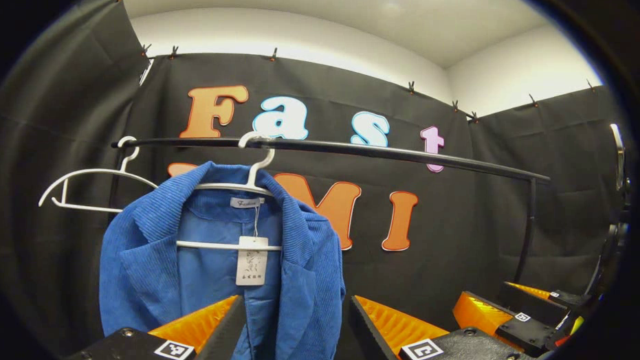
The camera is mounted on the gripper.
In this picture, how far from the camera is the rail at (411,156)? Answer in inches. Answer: 11.2
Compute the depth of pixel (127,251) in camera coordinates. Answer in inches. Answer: 6.0
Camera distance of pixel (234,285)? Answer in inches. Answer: 11.7
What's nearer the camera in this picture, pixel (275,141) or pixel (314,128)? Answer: pixel (275,141)
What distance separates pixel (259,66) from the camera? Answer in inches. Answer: 35.6
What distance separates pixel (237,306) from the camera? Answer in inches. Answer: 4.8
